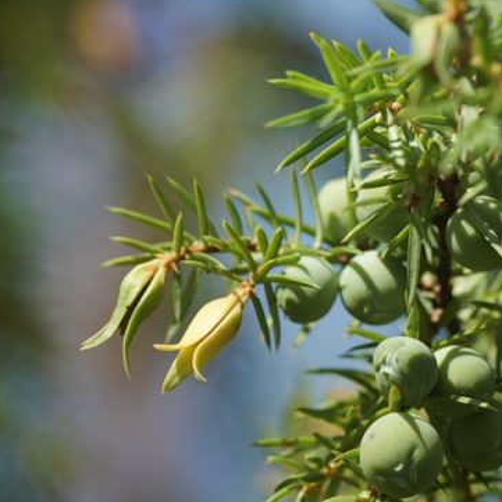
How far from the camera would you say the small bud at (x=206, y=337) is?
5 inches

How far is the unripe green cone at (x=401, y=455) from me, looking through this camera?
5 inches

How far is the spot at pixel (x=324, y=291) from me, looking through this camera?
5 inches

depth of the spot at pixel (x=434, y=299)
6 inches

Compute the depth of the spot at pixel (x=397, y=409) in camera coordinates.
5 inches

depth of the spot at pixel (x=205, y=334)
5 inches

